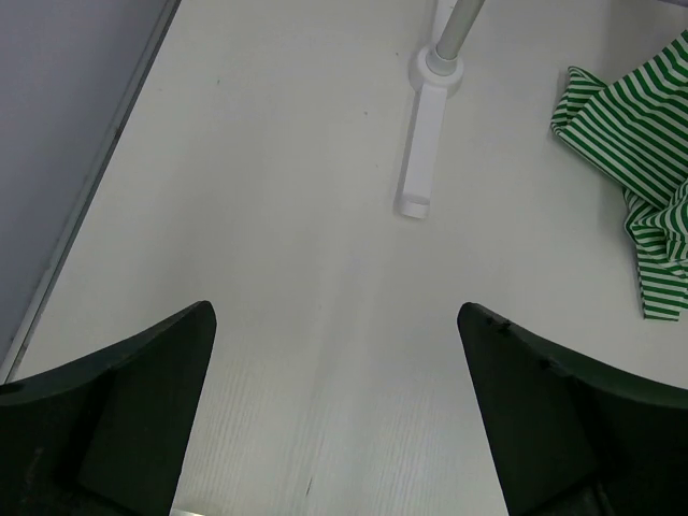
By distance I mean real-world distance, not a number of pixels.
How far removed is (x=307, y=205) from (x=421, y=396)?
0.218m

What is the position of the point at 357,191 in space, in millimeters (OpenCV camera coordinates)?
(12, -74, 441)

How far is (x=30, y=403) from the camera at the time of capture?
0.209 ft

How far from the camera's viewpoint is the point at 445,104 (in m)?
0.478

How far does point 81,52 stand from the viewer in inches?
16.28

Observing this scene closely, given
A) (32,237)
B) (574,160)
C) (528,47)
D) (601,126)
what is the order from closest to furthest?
(32,237)
(601,126)
(574,160)
(528,47)

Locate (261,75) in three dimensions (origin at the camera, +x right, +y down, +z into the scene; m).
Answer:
(-0.095, -0.211, 0.472)

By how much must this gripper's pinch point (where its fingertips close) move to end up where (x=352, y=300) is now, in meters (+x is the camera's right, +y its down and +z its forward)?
(0.008, 0.018, 0.261)

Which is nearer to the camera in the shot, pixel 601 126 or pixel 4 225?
pixel 4 225

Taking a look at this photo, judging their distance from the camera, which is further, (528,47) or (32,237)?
(528,47)

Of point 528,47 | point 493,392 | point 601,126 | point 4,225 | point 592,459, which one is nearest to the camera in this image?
point 592,459

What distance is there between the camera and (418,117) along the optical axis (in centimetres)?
45.0

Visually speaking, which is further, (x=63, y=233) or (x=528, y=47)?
(x=528, y=47)

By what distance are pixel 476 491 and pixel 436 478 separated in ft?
0.123

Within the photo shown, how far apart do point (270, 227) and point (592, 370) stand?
36.4cm

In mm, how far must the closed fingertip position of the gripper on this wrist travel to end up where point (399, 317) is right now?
267

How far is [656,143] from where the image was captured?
42.1 cm

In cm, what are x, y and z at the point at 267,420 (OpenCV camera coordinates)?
(-7.1, 14.3, 37.6)

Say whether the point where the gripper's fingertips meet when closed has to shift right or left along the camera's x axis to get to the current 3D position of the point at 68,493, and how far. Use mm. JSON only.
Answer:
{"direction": "left", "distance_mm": 46}

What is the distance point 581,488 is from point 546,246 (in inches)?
15.90

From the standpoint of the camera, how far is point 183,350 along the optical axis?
120 millimetres

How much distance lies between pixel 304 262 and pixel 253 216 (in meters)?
0.072

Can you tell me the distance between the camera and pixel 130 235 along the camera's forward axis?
412 mm

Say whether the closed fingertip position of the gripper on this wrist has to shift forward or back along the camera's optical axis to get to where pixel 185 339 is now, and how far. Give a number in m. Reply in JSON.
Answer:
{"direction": "back", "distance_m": 0.027}

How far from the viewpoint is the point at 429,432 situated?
1.253 ft

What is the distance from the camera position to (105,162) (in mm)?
439

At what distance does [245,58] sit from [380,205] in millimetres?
234
